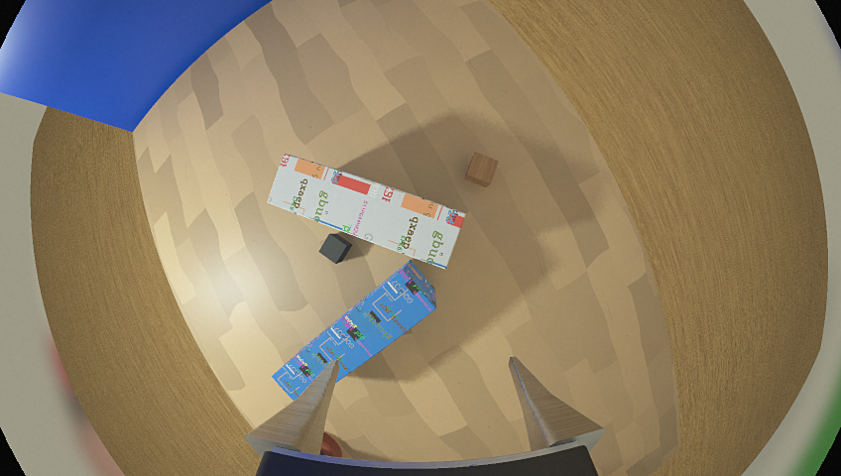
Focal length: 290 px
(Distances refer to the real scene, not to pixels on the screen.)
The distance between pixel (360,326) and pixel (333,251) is 9 cm.
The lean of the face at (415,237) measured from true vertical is 90°.
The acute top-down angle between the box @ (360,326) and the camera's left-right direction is 40°.
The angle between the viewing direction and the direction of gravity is 3°.
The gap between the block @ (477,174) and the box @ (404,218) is 4 cm.
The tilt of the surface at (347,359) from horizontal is 0°.
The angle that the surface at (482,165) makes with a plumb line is 90°.
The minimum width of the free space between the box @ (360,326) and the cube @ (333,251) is 5 cm.
